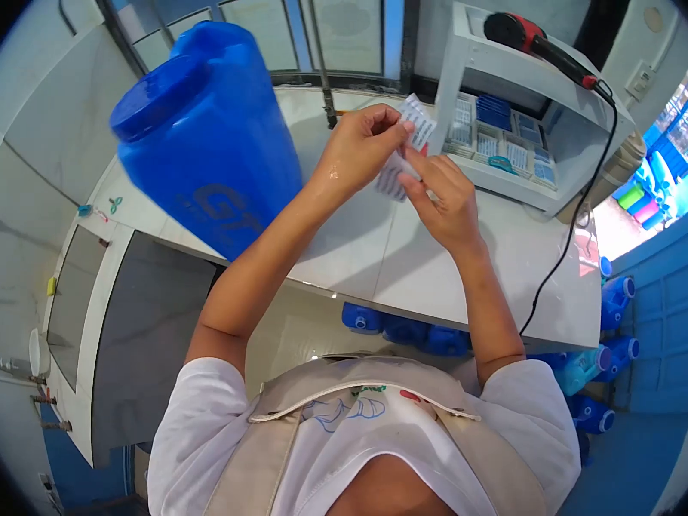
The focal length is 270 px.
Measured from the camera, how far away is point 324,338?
1973 mm

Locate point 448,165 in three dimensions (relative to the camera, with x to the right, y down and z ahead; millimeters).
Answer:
(106, -95, 245)

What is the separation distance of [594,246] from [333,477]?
31.98 inches

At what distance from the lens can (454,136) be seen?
0.519 metres

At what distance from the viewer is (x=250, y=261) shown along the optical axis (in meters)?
0.255

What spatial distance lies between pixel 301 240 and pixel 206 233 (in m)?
0.188

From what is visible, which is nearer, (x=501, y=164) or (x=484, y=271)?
(x=484, y=271)

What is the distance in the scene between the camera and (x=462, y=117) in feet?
1.773

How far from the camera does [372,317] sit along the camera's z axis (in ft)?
3.204

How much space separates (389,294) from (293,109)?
0.600 meters

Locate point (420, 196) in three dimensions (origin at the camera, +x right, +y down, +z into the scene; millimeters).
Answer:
(74, -60, 245)

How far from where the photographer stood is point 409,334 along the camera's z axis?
38.56 inches

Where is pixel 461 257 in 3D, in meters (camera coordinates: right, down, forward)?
(0.132, -0.001, 0.278)

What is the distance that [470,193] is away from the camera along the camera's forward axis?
236mm

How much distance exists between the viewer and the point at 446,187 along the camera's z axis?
23.5 cm

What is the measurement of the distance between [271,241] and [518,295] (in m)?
0.502

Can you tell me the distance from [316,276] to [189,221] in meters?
0.286

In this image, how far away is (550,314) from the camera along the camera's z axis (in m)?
0.442

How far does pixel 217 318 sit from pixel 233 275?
5.4 cm
